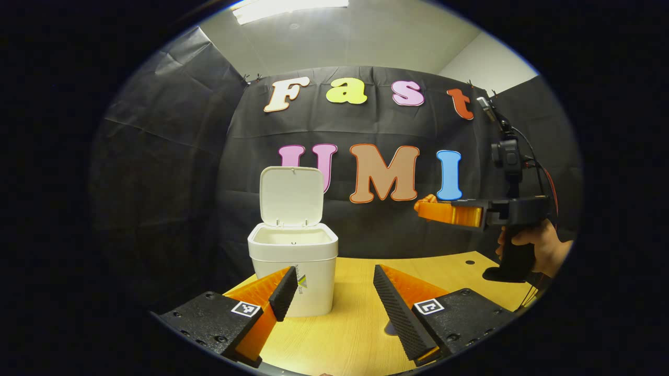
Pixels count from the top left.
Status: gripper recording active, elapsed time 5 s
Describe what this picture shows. A fisheye view shows a gripper's black and orange jaws facing a white bin with its lid open on a wooden table, with colorful letters on a dark backdrop and a hand holding another gripper on the right.
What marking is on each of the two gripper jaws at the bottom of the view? Each jaw has a small square black-and-white marker on it.
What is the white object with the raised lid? A small garbage bin
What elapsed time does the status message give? The elapsed time is 5 s.
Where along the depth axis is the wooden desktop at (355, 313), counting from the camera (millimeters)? 349
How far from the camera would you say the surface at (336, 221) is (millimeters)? 772
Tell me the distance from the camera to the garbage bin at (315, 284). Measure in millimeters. 311
